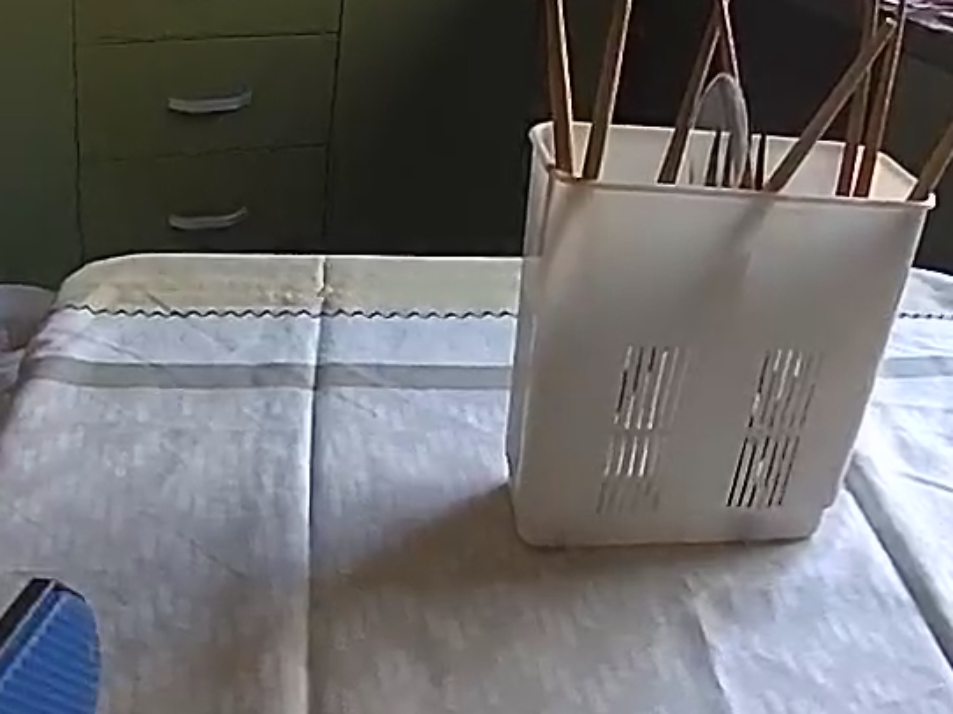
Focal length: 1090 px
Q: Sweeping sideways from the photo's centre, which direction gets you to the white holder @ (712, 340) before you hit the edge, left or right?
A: Right
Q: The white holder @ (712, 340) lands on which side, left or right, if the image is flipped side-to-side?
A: Left
